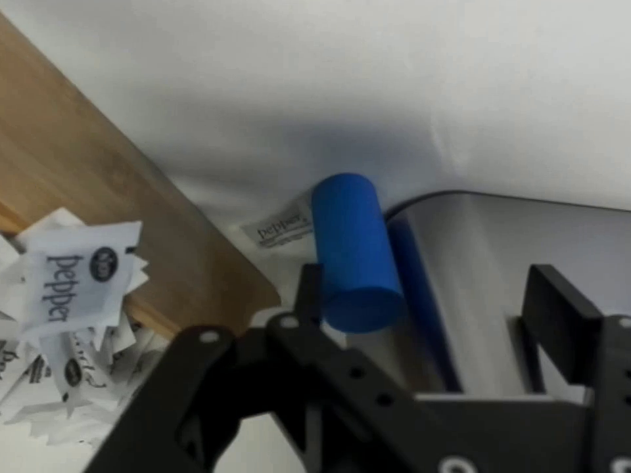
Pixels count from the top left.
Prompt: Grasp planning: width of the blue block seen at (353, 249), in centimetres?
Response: That'd be about 2.7cm.

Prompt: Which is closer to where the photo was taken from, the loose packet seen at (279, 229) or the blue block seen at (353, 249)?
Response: Closer: the blue block

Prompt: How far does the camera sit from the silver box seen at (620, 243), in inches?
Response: Looks like 8.6in.

